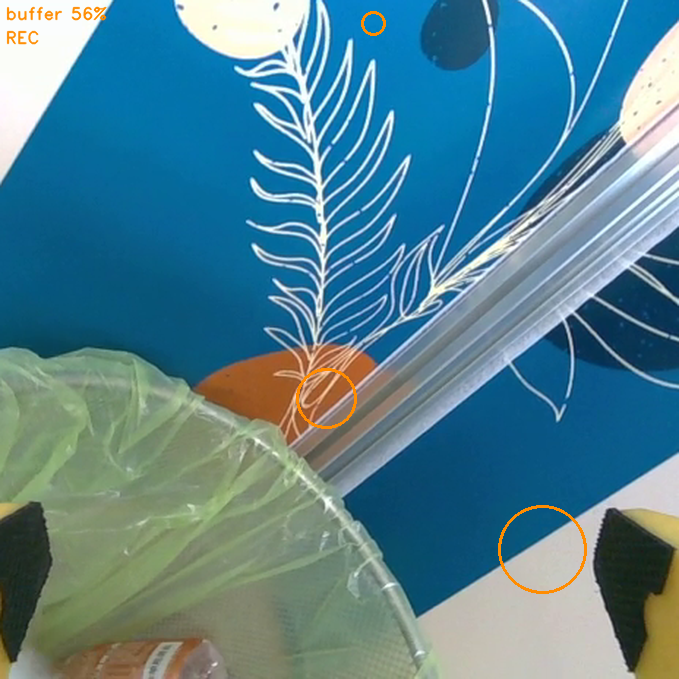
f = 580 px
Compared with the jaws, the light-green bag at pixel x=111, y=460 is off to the left.
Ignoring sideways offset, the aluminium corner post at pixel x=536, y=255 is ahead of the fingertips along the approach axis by 26 centimeters.
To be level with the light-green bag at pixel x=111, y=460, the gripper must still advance 14 centimeters.
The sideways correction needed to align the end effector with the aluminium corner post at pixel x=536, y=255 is 13 centimeters to the right.
